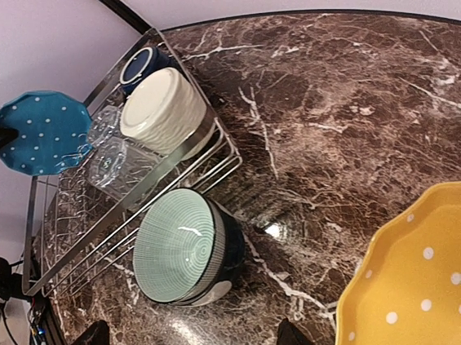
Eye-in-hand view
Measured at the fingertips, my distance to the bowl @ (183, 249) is 20.3 cm.
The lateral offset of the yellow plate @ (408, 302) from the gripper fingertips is 14.1 cm to the right.
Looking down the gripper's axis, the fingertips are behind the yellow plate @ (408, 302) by 3.2 cm.
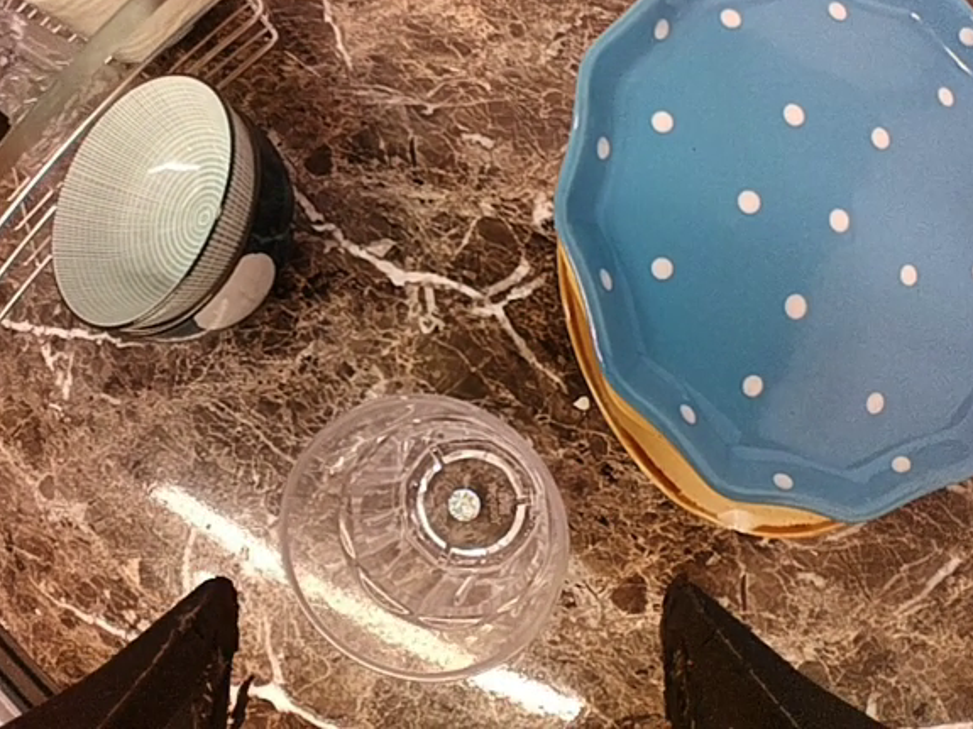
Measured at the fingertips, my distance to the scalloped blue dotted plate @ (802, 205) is 16.2 cm.
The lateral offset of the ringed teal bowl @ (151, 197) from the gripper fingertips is 14.3 cm to the left.
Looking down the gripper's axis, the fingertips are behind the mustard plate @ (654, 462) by 9.4 cm.
